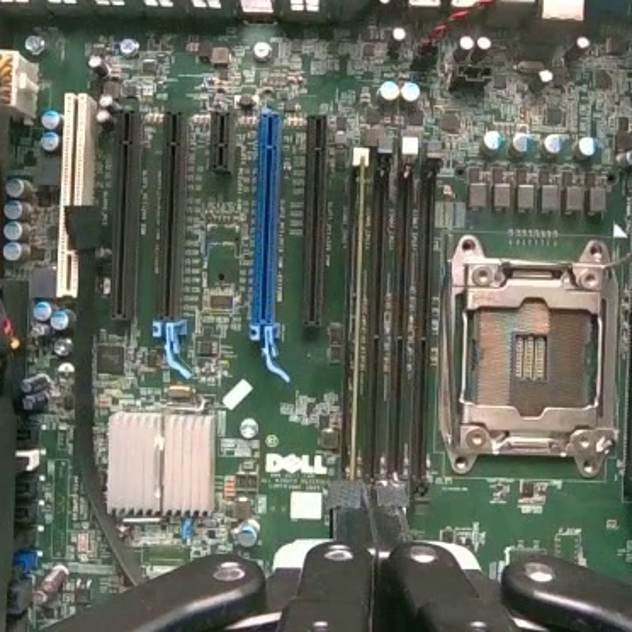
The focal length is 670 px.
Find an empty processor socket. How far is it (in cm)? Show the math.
Pixel: (532, 352)
Opposite edges: (527, 453), (529, 261)
Size in the image = √((529 − 527)² + (453 − 261)²) = 192 px
Physical size ≈ 8.3 cm
Depth = focal length × physical size ÷ size in the image = 670 × 8.3 ÷ 192 = 29.0 cm
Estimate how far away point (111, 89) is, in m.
0.291
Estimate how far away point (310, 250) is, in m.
0.285
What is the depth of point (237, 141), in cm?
29.3
